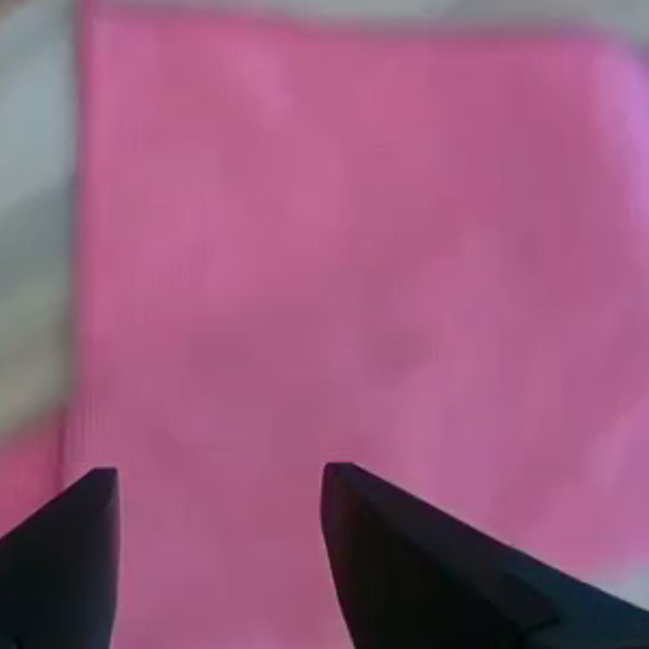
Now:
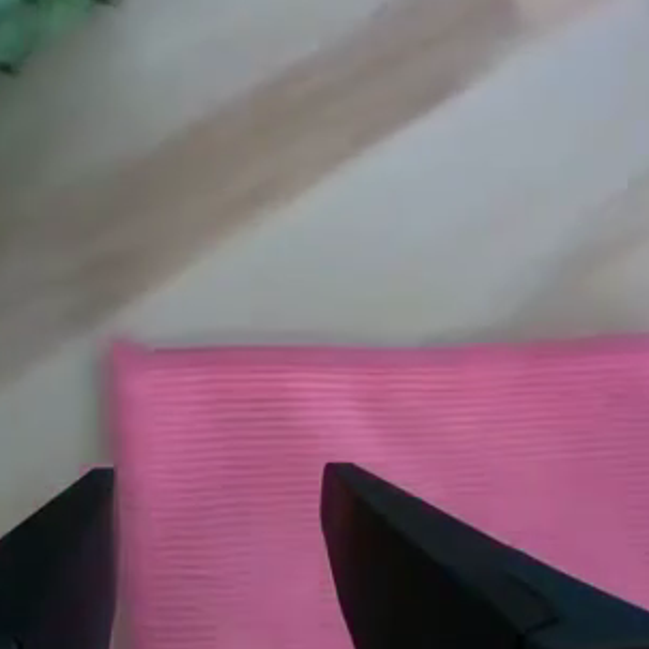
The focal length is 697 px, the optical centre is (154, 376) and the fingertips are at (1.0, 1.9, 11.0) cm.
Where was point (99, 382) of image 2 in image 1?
[74, 32]
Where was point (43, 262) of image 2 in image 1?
out of view
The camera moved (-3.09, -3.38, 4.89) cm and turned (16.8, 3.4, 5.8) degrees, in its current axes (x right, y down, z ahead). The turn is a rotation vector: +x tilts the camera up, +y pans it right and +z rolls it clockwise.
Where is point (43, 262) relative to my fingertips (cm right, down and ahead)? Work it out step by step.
Match in image 1: out of view, so can't triangulate
Estimated depth ≈ 15.1 cm
Right of the camera = (x - centre x) × depth / focal length = (43 - 154) × 15.1 / 697 = -2.4 cm
Down from the camera = (y - centre y) × depth / focal length = (262 - 376) × 15.1 / 697 = -2.5 cm
From the fingertips = (right, down, depth) - fingertips = (-2.4, -2.5, 15.1) - (1.0, 1.9, 11.0) = (-3.4, -4.4, 4.1) cm
If I closed now, would that point be between the fingertips? no
